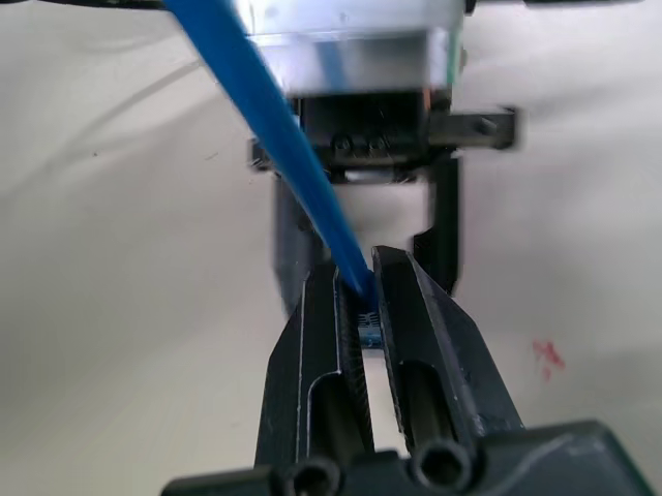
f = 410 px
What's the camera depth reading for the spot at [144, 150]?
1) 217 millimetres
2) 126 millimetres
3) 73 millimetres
1

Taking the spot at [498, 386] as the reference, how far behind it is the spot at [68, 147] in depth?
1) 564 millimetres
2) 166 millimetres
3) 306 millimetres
2

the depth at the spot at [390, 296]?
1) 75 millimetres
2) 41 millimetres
1

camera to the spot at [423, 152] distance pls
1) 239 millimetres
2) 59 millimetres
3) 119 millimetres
3

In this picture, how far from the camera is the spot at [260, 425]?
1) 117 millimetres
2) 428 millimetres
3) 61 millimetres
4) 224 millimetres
3

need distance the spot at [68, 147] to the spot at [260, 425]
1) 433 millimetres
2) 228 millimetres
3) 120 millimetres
2

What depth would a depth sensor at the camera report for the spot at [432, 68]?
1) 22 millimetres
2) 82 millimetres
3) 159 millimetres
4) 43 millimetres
2

